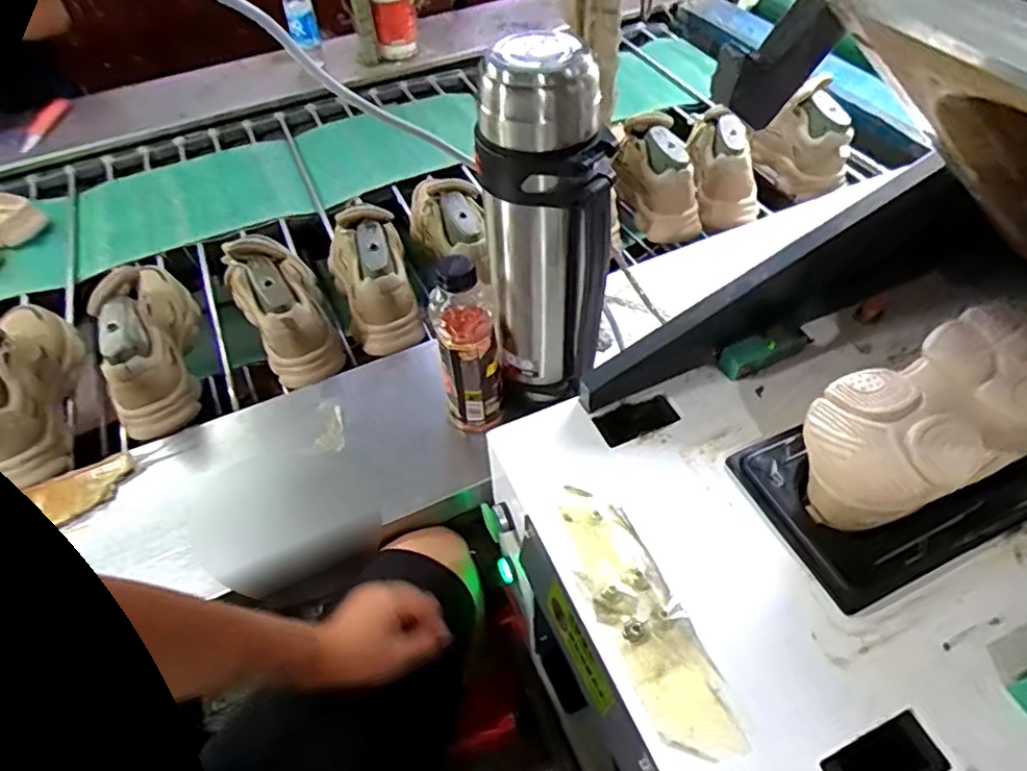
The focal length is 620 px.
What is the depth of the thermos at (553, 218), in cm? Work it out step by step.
Opposite edges: (543, 30), (543, 403)
Actual span across the view ~ 37.2 cm
Span in the image = 403 - 30 = 373 px
Depth = focal length * actual span / span in the image = 620 * 37.2 / 373 = 61.8 cm
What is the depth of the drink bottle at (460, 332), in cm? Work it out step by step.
Opposite edges: (445, 256), (485, 430)
Actual span across the view ~ 19.6 cm
Span in the image = sqrt((485 - 445)**2 + (430 - 256)**2) = 179 px
Depth = focal length * actual span / span in the image = 620 * 19.6 / 179 = 67.9 cm
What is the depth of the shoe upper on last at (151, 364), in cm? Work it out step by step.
Opposite edges: (128, 265), (166, 436)
Actual span across the view ~ 23.4 cm
Span in the image = sqrt((166 - 128)**2 + (436 - 265)**2) = 175 px
Depth = focal length * actual span / span in the image = 620 * 23.4 / 175 = 82.9 cm
